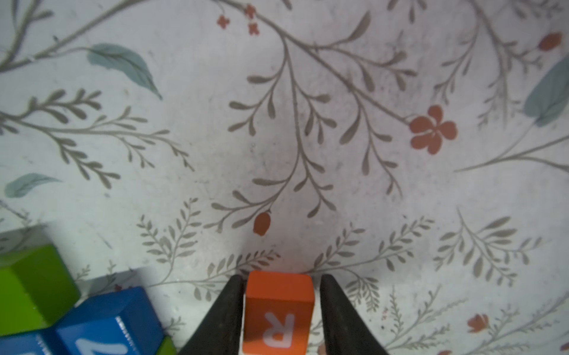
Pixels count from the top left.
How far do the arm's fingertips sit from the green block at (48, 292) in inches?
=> ~4.0 in
